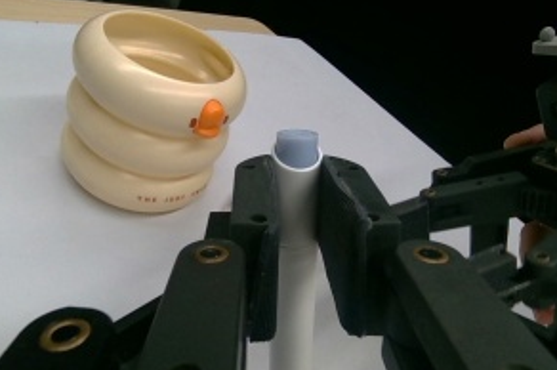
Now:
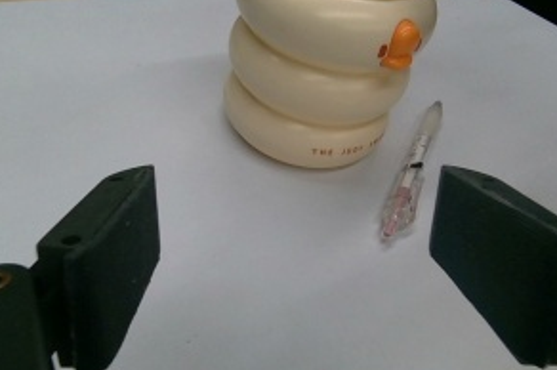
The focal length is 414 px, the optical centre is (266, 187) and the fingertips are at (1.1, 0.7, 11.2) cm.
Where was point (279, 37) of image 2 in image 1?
[109, 101]
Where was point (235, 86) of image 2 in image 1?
[71, 136]
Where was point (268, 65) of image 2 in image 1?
[100, 122]
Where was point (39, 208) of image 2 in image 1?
out of view
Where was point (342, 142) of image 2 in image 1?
[164, 191]
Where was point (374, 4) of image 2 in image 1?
[188, 85]
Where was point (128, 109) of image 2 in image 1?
out of view
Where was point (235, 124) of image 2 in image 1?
[70, 168]
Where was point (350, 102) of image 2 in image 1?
[170, 159]
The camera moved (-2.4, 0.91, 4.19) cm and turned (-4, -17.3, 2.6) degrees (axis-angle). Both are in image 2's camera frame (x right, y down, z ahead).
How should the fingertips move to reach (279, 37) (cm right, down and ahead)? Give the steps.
Same point in image 1: (109, 101)
Lens distortion: small
With the camera's turn undone = (109, 101) rotated by (4, 17.3, -2.6) degrees = (235, 81)
Disparity in x = 235 - 279 = -44 px
Pixels from centre = 235 - 266 = -31 px
Depth = (focal length * move right - pixels from centre * move ahead) / disparity = (414 * (-2.4) - (-31) * 4.19) / (-44) = (-993.6 - (-129.89)) / (-44) = -863.71 / (-44) = 19.6 cm
Right of the camera = (x - centre x) * depth / focal length = (279 - 266) * 19.6 / 414 = 0.6 cm
Down from the camera = (y - centre y) * depth / focal length = (37 - 187) * 19.6 / 414 = -7.1 cm
From the fingertips = (right, down, depth) - fingertips = (0.6, -7.1, 19.6) - (1.1, 0.7, 11.2) = (-0.5, -7.8, 8.4) cm
Between the fingers? no
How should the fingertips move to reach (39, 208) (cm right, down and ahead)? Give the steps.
Same point in image 1: out of view, so can't triangulate
Depth ~ 19.1 cm
Right of the camera = (x - centre x) * depth / focal length = (39 - 266) * 19.1 / 414 = -10.5 cm
Down from the camera = (y - centre y) * depth / focal length = (208 - 187) * 19.1 / 414 = 1.0 cm
From the fingertips = (right, down, depth) - fingertips = (-10.5, 1.0, 19.1) - (1.1, 0.7, 11.2) = (-11.6, 0.3, 7.9) cm
Between the fingers? no
